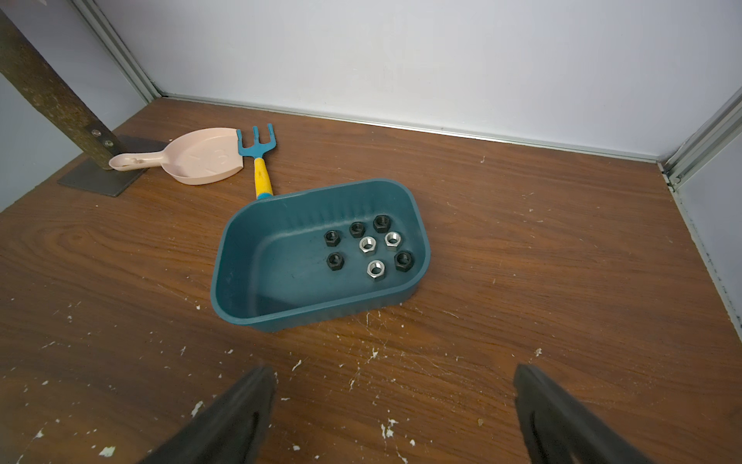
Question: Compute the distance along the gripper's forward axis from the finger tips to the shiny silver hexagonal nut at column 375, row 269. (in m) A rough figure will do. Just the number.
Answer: 0.25

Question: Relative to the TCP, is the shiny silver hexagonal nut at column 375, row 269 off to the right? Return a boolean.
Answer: False

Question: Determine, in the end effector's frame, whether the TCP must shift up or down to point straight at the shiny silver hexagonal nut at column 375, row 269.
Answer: down

